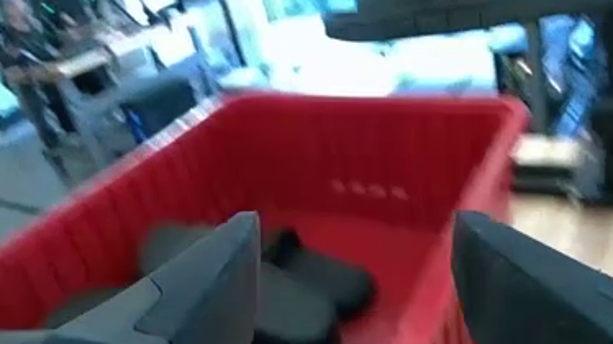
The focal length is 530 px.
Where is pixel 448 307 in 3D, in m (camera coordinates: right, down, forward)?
(0.095, 0.090, 0.359)

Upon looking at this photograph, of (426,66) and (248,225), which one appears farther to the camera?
(426,66)

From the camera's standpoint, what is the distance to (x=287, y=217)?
85.8cm

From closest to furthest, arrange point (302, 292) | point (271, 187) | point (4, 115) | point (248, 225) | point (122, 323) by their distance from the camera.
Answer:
point (122, 323) → point (248, 225) → point (302, 292) → point (271, 187) → point (4, 115)

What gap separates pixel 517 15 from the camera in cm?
35.3

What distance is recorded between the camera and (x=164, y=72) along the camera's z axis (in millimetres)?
3735

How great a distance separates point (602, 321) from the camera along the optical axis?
62 millimetres

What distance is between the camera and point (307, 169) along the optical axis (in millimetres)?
808

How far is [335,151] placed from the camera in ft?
2.516

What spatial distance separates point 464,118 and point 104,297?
0.457 meters

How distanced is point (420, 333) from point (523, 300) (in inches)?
11.09

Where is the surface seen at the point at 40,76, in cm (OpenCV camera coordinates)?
(-167.9, -60.6, 330.9)

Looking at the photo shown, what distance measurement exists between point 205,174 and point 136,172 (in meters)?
0.128

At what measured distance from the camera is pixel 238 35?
4.250m

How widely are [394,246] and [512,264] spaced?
0.678 metres

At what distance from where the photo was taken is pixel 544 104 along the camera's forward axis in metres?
2.176

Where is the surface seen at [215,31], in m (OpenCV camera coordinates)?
(-0.724, -1.116, 4.168)

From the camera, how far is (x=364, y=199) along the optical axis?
78.5cm

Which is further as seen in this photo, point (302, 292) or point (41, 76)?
point (41, 76)

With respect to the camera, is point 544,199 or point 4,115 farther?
point 4,115

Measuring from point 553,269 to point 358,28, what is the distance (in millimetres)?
370

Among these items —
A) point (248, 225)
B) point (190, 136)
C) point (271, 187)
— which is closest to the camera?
point (248, 225)

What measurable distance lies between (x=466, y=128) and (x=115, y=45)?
3.206 m
